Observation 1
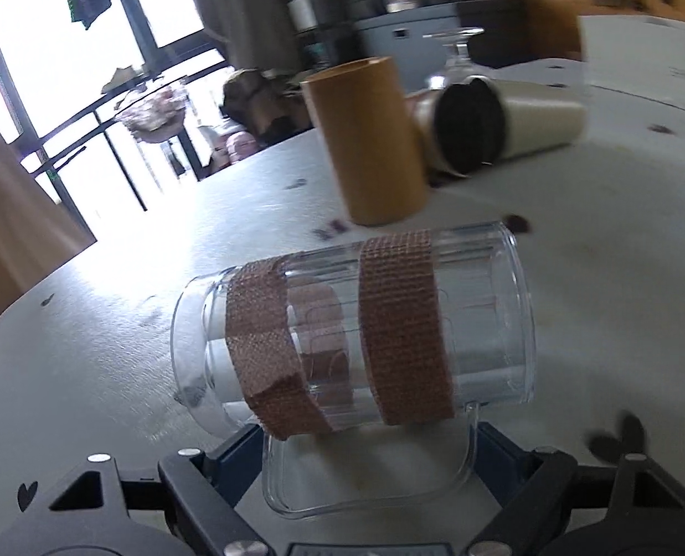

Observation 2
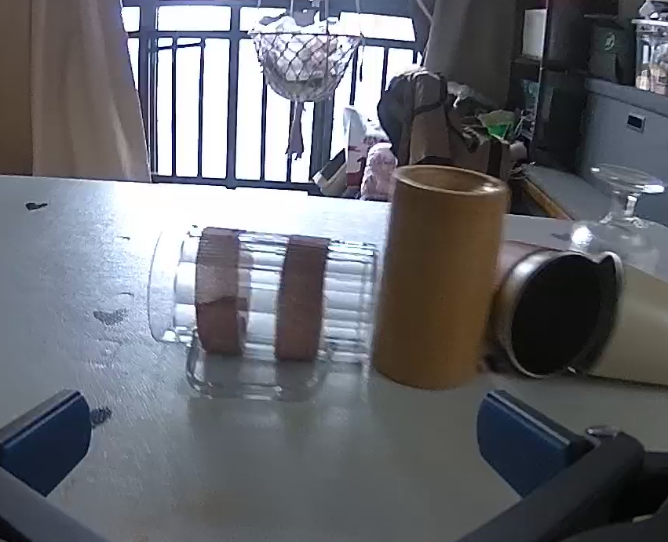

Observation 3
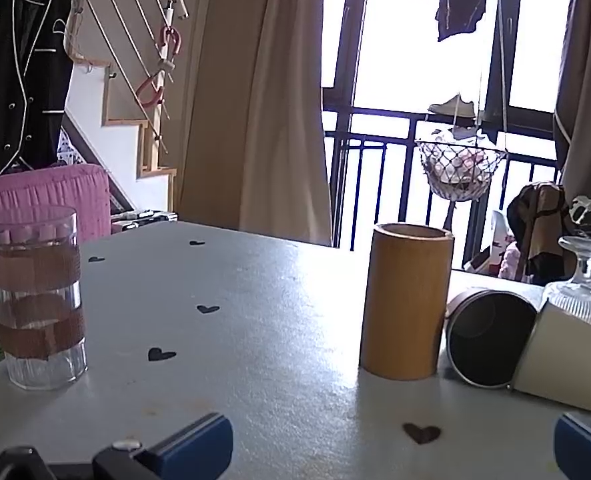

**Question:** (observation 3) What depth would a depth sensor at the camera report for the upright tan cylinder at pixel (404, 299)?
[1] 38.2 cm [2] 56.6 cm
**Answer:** 1

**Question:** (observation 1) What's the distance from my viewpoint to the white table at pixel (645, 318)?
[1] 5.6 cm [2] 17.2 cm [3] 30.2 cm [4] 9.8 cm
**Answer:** 2

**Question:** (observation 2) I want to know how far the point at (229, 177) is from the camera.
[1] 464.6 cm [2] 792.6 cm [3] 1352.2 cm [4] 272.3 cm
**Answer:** 4

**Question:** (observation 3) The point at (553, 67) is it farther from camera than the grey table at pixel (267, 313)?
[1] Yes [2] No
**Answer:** 1

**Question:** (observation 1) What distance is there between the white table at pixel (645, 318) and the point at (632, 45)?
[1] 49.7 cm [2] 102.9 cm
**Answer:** 1

